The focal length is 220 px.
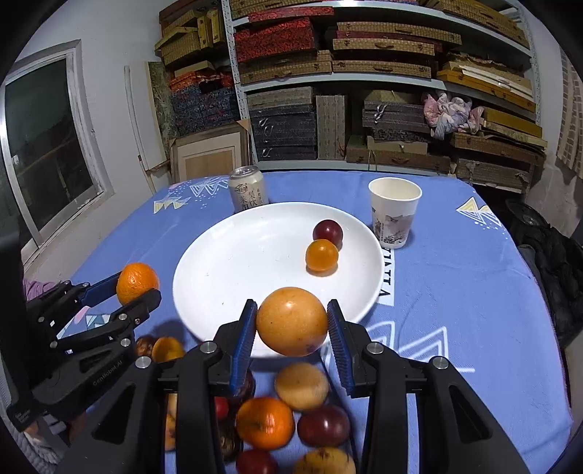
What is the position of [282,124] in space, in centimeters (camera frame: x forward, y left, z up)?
(117.3, 6.5, 72.4)

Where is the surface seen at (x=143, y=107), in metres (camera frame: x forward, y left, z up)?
(1.032, 1.010, 0.952)

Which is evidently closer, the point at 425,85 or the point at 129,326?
the point at 129,326

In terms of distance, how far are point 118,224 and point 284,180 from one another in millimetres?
1239

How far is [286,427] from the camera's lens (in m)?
0.123

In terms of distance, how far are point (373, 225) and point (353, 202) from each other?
0.114 m

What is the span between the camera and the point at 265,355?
165 mm

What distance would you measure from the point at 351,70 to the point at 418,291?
114.9cm

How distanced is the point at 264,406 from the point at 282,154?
1.358m

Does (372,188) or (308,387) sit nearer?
(308,387)

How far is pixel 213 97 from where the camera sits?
116.9cm

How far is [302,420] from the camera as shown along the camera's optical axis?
0.420 ft

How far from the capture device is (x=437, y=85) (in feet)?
2.440

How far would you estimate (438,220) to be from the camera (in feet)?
1.080

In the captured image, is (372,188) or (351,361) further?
(372,188)

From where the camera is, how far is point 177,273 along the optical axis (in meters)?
0.254

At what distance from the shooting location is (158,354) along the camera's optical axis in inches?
6.62

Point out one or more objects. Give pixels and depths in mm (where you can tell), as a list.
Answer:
- window [47,146]
- smooth round orange fruit [292,321]: 103 mm
